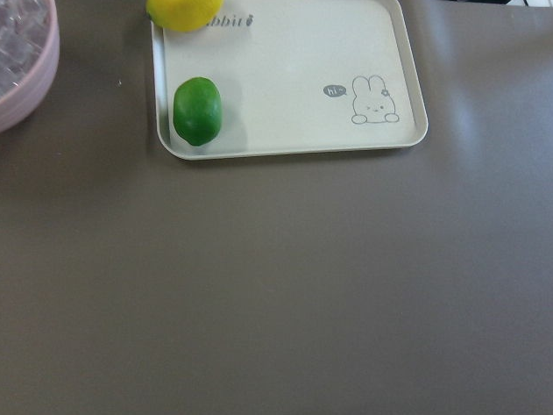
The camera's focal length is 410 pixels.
Where along the depth axis is the spot at (515, 96), counting from the camera, in cm?

Around 52.7 cm.

What's the distance to the spot at (395, 344) from the camera position, in cm?

The spot at (395, 344) sits about 41.5 cm away.

Find the distance between the spot at (386, 253) and the camera. (in cm)

Somewhere near 44.0 cm.

